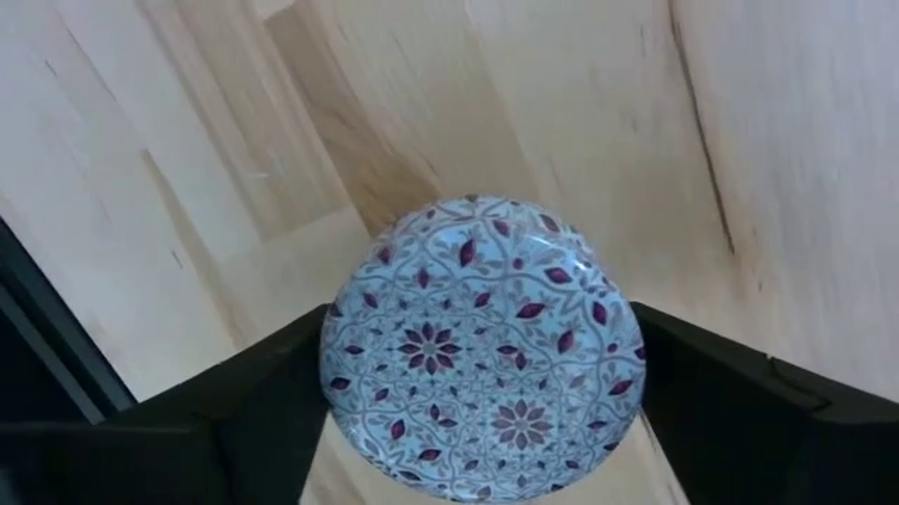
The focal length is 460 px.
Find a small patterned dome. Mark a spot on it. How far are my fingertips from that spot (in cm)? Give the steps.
Where the fingertips would meet: pixel (491, 328), depth ≈ 10.9 cm
Small patterned dome: pixel (482, 349), depth ≈ 8.0 cm
Forward = object depth - fingertip depth = 8.0 - 10.9 = -2.9 cm
Right of the fingertips ≈ -0.4 cm
Down from the fingertips ≈ -0.1 cm
Total distance = sqrt(forward^2 + right^2 + down^2) = sqrt((-2.9)^2 + (-0.4)^2 + (-0.1)^2) = 2.9 cm
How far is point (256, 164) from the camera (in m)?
0.116
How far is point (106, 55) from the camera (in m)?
0.110
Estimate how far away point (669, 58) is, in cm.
9.8
